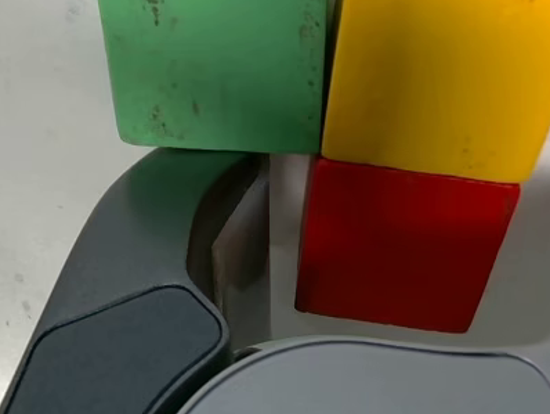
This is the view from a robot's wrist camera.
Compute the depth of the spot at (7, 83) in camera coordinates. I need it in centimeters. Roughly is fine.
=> about 14 centimeters
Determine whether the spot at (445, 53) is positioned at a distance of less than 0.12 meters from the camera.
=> yes
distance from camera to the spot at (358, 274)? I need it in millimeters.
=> about 116 millimeters
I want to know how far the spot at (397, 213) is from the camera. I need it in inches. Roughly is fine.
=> about 4 inches
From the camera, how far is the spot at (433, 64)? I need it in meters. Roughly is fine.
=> about 0.09 meters
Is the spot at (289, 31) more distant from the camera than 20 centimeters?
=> no
